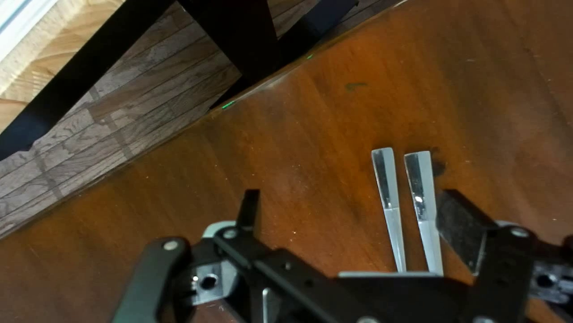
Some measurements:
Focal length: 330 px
Prompt: Which is nearer to the camera, would you say: pixel (364, 198) or pixel (147, 93)?
Response: Pixel (364, 198)

Prompt: How far is pixel (501, 200) from me, looking through this camera (inches)?
Response: ~9.5 in

Prompt: Please compare pixel (26, 189) and pixel (454, 67) and say which is nearer to the camera.
Response: Pixel (454, 67)

Prompt: Need depth of pixel (511, 184) from the camera. Answer in inches.
Response: ~9.4 in

Prompt: From where this photo was taken, how far away is pixel (7, 122) (inches)?
Response: ~10.8 in

